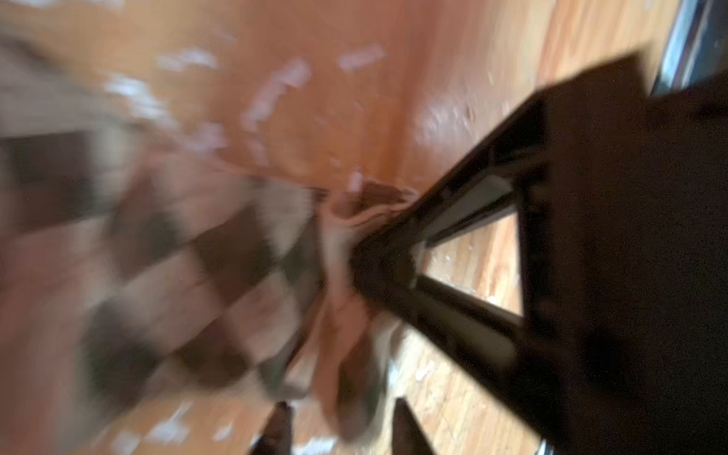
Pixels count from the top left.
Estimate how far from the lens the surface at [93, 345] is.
I'd estimate 4.1in.

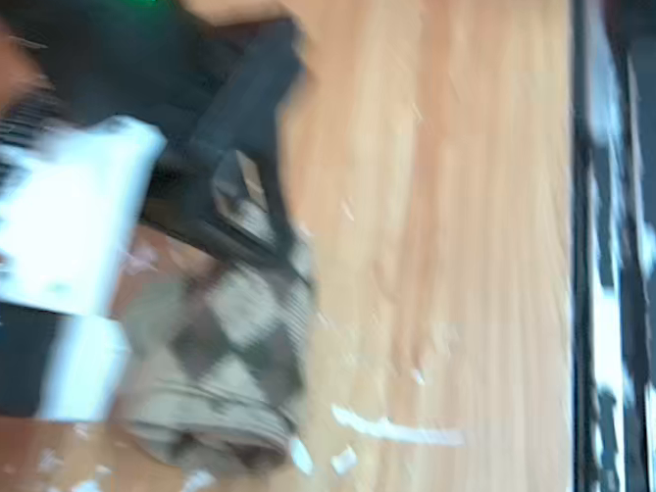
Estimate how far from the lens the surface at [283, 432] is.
I'd estimate 10.8in.

